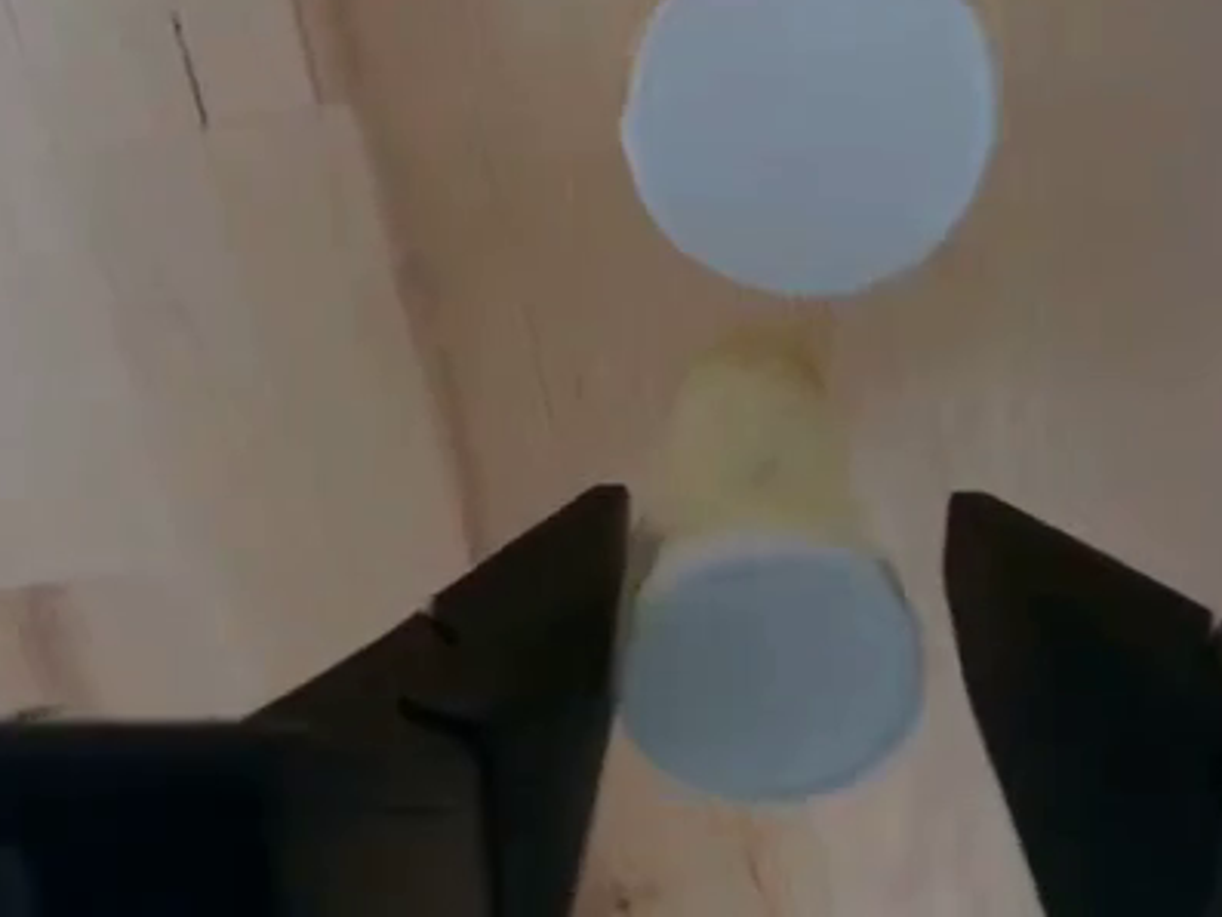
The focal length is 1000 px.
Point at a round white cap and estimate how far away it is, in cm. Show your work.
Position in the image: (774, 638)
Opposite edges: (627, 658), (918, 681)
Apparent size = sqrt((918 - 627)^2 + (681 - 658)^2) = 292 px
Physical size ≈ 2.4 cm
Depth = focal length * physical size / apparent size = 1000 * 2.4 / 292 = 8.2 cm
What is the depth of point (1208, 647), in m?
0.070
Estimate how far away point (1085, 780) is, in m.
0.076
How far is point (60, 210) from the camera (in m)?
0.135
